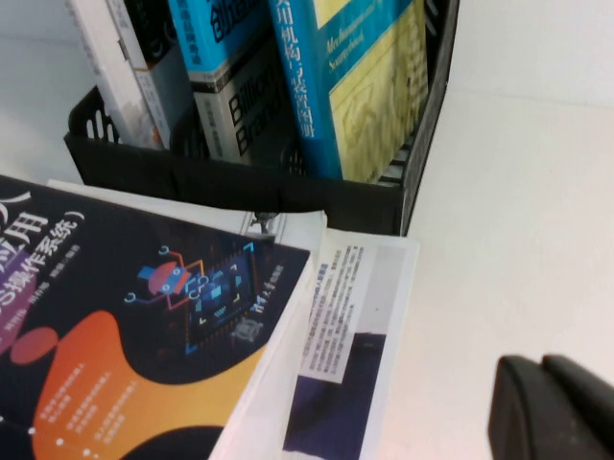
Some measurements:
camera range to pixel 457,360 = 0.378 meters
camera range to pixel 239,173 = 0.389 meters
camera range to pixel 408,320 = 0.402 meters
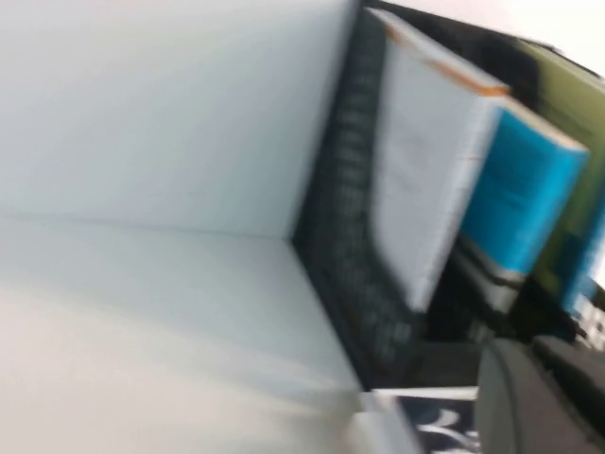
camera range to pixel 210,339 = 0.497 meters
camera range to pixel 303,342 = 0.530 meters
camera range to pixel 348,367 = 0.520 meters
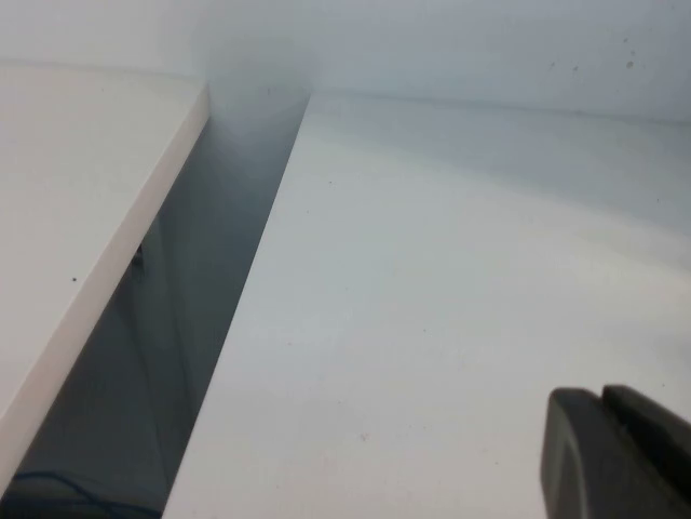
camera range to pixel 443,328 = 0.352 meters
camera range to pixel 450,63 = 0.572 meters
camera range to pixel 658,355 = 0.343 meters
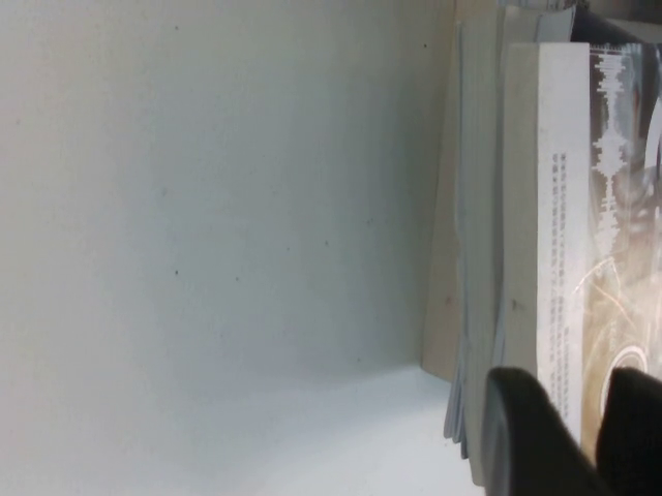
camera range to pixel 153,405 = 0.239 meters
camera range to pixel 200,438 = 0.253 meters
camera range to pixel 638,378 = 0.107 meters
